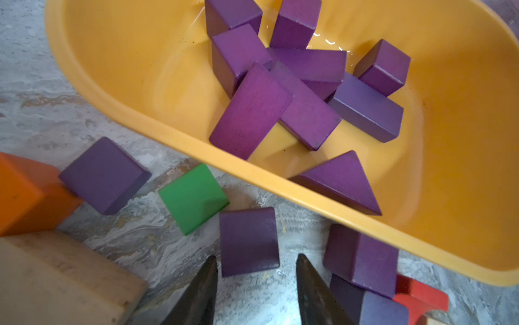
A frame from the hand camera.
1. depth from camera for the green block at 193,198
approx. 10.6 centimeters
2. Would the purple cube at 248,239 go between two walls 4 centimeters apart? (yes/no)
yes
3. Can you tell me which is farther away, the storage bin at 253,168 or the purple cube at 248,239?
the purple cube
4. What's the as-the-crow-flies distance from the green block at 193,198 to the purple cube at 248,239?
approx. 3.9 centimeters
